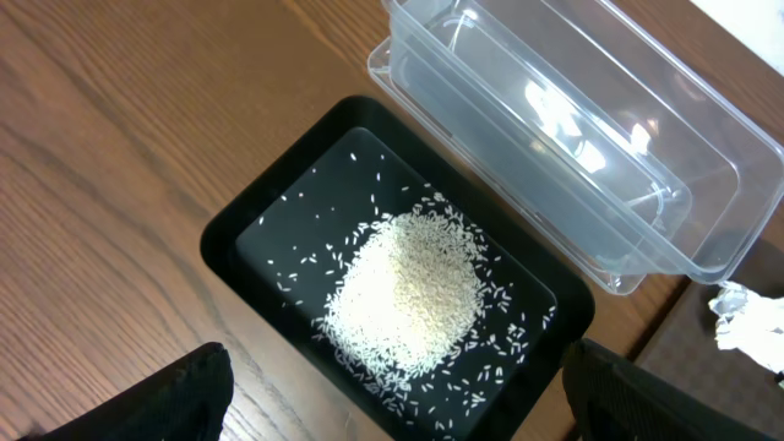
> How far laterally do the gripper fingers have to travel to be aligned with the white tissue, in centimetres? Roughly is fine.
Right: 31 cm
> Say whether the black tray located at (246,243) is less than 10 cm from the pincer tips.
No
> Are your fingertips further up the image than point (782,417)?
Yes
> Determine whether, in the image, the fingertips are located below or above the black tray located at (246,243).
Below
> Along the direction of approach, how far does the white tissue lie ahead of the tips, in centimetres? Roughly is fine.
20 cm
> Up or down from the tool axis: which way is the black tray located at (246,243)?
Down
